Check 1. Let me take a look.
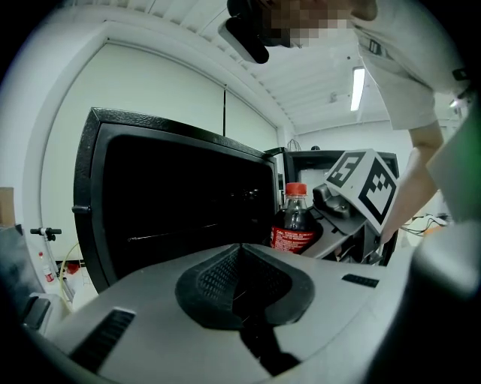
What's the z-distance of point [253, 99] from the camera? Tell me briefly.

1497 mm or so.

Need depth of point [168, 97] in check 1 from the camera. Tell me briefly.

I'd estimate 785 mm.

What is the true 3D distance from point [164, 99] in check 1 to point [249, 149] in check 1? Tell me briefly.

Around 1193 mm, point to point.

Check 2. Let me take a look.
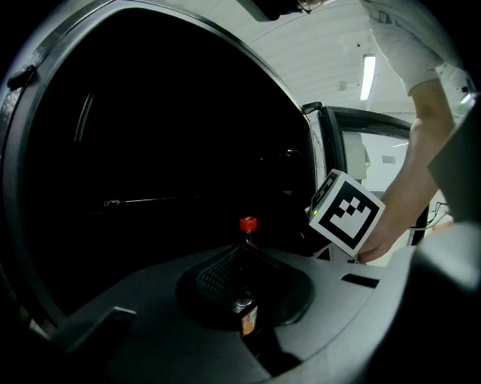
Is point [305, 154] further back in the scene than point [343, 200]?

Yes.

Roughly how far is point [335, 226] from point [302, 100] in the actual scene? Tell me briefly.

~2882 mm

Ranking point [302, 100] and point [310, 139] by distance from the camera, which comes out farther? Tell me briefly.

It would be point [302, 100].

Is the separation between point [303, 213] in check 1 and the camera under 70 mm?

No.

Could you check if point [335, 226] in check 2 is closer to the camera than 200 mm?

Yes.

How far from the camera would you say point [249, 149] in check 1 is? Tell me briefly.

Around 227 mm.

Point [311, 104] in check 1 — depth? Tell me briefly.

Point [311, 104] in check 1 sits about 1766 mm away.

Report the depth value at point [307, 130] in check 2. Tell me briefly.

I'd say 212 mm.

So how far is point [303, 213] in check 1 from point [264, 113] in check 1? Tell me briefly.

Roughly 2307 mm in a straight line.

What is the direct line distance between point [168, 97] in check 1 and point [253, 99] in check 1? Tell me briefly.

Roughly 1276 mm.

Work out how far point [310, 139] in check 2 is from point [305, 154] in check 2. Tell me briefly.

The distance is about 36 mm.

